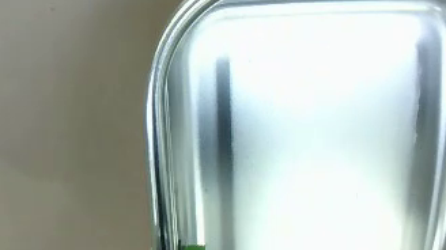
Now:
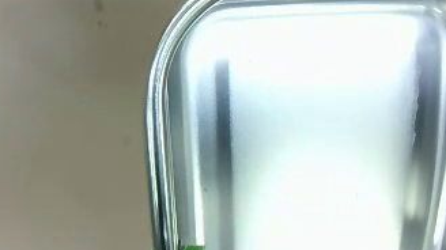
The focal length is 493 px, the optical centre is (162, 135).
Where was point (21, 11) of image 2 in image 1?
[42, 39]
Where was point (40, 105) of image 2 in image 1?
[107, 206]
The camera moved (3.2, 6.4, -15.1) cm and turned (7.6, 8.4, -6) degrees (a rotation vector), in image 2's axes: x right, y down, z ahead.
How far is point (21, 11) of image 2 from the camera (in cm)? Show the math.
Same point in image 1: (42, 39)
Lens distortion: too large to triangulate
Depth ≈ 30.2 cm
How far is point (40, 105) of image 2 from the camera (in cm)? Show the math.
Same point in image 1: (107, 206)
Lens distortion: small
With the camera's turn undone = (107, 206) rotated by (-7.6, -8.4, 6) degrees = (18, 267)
Parallax in y = 267 - 105 = 162 px
Pixels from centre = 267 - 135 = 132 px
Depth = (focal length · move down - pixels from centre · move ahead) / parallax = (493 · 6.4 - 132 · (-15.1)) / 162 = (3155.2 - (-1993.2)) / 162 = 5148.4 / 162 = 31.8 cm
